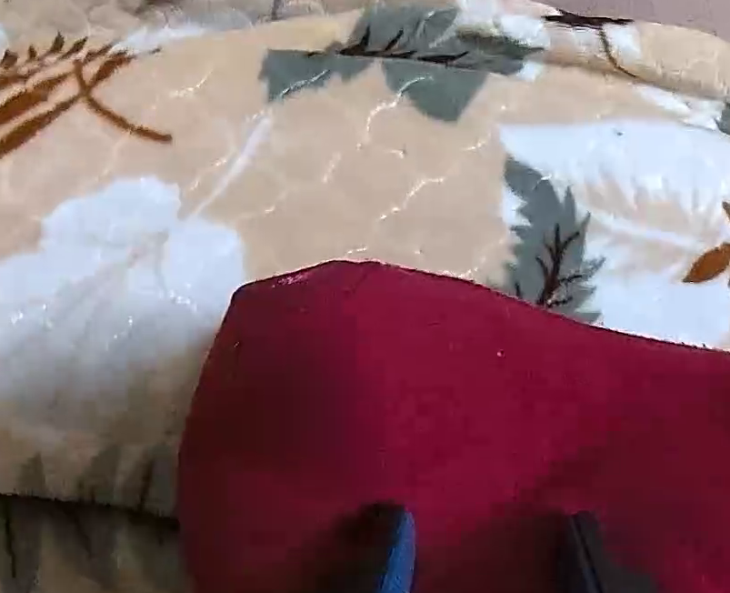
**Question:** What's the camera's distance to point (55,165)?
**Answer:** Depth: 0.174 m.

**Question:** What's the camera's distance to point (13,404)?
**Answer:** Depth: 0.127 m.

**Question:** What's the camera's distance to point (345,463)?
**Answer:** Depth: 0.108 m.

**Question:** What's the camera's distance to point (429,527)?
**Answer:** Depth: 0.101 m.

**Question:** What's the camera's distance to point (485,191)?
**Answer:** Depth: 0.192 m.

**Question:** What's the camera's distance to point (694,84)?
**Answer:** Depth: 0.265 m.

